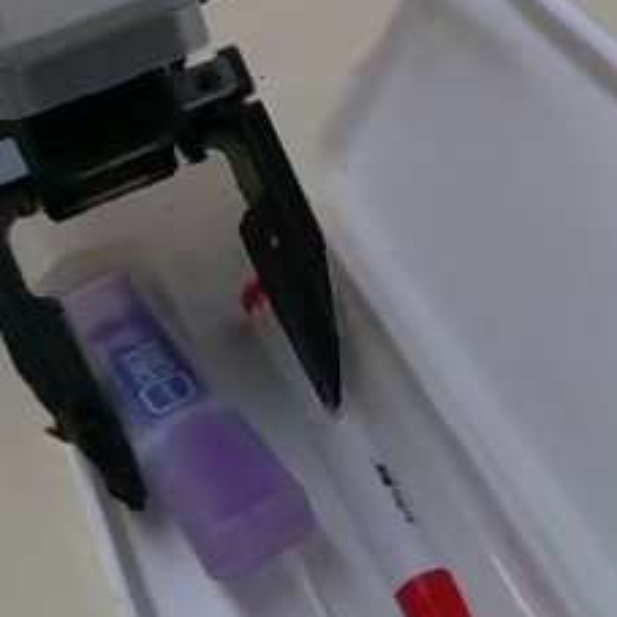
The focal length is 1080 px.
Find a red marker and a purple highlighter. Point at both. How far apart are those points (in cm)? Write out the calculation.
Red marker: pixel (428, 593), depth ≈ 24.0 cm
Purple highlighter: pixel (240, 506), depth ≈ 24.1 cm
Difference across the image ≈ 4.6 cm
Depth difference = 24.1 − 24.0 = 0.1 cm
Total distance = √(difference across the image² + depth difference²) = √(4.6² + 0.1²) = 4.6 cm
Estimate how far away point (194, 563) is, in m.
0.26
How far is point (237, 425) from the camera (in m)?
0.26
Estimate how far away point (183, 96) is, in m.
0.26
